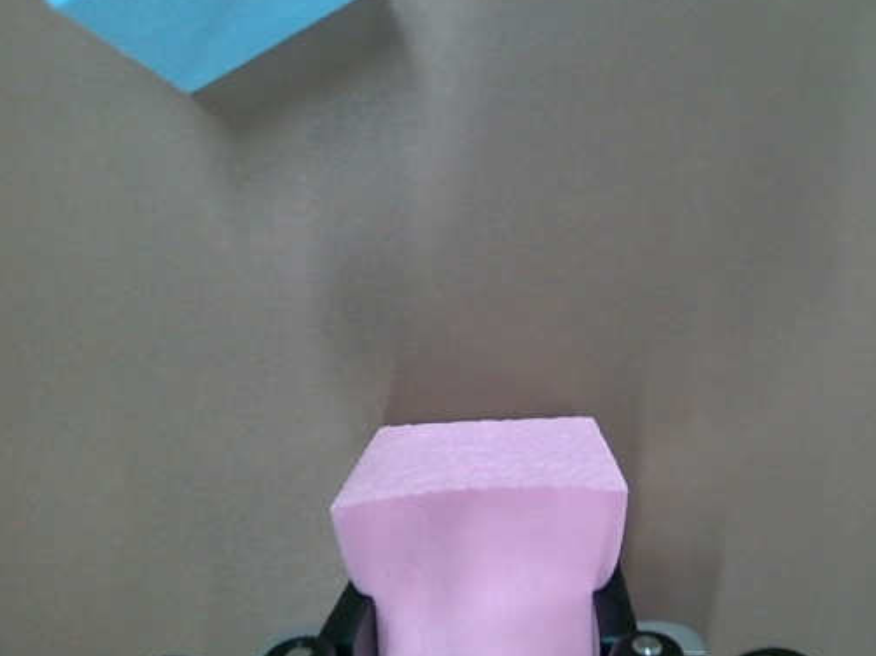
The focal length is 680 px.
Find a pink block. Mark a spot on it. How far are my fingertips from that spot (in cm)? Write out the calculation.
Where the fingertips would meet: pixel (489, 588), depth ≈ 16.4 cm
Pink block: pixel (481, 527), depth ≈ 13.3 cm
Ahead = object depth - fingertip depth = 13.3 - 16.4 = -3.1 cm
Right of the fingertips ≈ 0.1 cm
Down from the fingertips ≈ -2.3 cm
Distance = √(ahead² + right² + down²) = √((-3.1)² + 0.1² + (-2.3)²) = 3.9 cm
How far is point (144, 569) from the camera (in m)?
0.186
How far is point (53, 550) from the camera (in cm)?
18.4
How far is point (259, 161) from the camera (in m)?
0.181
